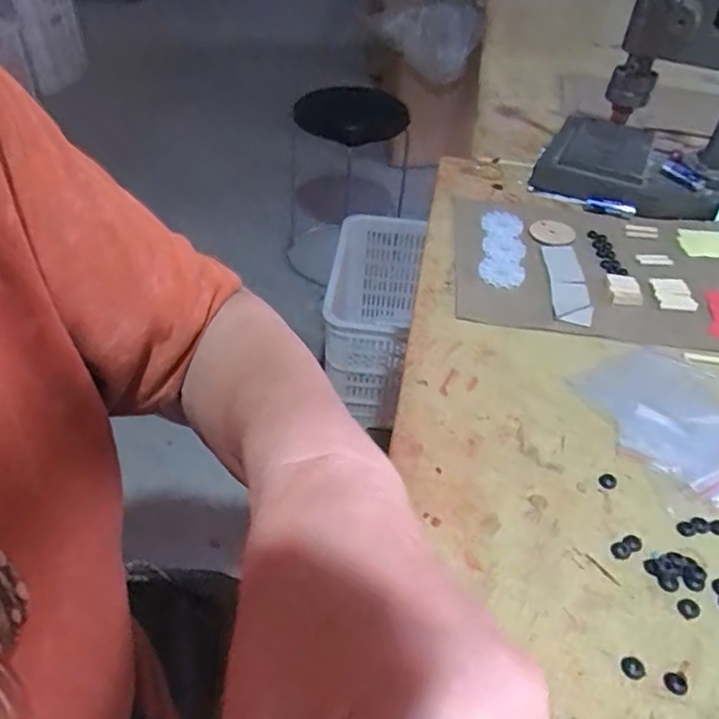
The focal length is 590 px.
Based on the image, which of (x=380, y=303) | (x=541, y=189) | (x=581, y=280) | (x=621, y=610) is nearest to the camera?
(x=621, y=610)

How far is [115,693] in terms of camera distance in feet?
0.973

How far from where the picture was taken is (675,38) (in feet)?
1.770

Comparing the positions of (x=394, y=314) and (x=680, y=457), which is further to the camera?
(x=394, y=314)

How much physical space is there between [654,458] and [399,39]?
1.953m

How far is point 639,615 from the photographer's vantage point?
0.305 meters

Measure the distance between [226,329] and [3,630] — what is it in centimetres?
16.1

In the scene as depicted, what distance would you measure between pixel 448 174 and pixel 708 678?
1.711ft

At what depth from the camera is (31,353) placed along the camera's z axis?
260mm

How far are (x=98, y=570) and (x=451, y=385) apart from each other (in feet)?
0.802

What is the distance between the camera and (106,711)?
11.39 inches

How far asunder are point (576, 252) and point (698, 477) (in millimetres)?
258

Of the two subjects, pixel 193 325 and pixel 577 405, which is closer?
pixel 193 325

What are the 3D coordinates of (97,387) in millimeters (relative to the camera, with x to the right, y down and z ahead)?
(-131, 14, 294)

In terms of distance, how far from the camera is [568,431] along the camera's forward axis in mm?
390

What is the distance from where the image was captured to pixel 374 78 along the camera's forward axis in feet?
7.512

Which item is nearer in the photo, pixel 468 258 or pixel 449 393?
pixel 449 393

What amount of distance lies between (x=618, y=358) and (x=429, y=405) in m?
0.164

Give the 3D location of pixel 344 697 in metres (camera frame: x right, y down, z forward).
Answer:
(-0.003, 0.070, 0.122)

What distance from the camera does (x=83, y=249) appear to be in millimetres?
262

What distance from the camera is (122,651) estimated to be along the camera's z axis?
302 mm

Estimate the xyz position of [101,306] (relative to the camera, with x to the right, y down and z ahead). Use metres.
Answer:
(-0.121, -0.025, 0.275)

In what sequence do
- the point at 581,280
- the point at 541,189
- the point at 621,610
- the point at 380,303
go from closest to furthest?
the point at 621,610 < the point at 581,280 < the point at 541,189 < the point at 380,303
